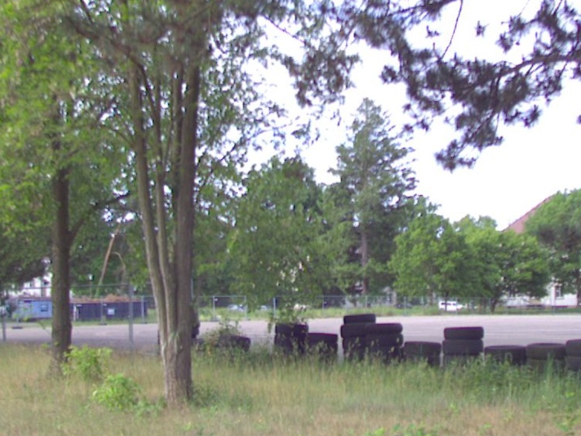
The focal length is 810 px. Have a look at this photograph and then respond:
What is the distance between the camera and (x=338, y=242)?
1434 cm

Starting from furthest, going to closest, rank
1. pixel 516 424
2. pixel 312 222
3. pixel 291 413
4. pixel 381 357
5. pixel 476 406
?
1. pixel 312 222
2. pixel 381 357
3. pixel 476 406
4. pixel 291 413
5. pixel 516 424

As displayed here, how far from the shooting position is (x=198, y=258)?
10004mm

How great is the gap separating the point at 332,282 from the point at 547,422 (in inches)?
259

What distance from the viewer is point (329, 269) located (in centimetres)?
1455

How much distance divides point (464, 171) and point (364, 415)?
136 inches

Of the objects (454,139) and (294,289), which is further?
(294,289)

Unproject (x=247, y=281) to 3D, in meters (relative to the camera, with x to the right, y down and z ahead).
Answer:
(-0.71, 1.02, 13.36)

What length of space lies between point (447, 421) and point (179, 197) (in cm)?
420

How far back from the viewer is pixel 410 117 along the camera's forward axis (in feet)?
35.0

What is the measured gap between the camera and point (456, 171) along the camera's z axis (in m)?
10.0

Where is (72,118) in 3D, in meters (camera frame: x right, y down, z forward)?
(-2.45, -1.07, 9.27)

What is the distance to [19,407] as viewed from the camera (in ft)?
31.0

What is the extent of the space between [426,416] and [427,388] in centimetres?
286

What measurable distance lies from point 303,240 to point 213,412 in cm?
639

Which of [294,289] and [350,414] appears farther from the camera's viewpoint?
[294,289]

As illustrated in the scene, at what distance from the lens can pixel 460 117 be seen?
9925 millimetres

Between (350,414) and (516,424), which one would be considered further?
(350,414)

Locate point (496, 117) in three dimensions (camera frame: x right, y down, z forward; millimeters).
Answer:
(2456, -1147, 9859)

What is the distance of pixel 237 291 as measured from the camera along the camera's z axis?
13.2 m

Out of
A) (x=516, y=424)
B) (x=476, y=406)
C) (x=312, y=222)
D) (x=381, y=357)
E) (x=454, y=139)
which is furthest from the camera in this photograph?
(x=312, y=222)

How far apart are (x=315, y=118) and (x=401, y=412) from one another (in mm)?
3366

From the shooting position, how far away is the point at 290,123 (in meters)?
10.4
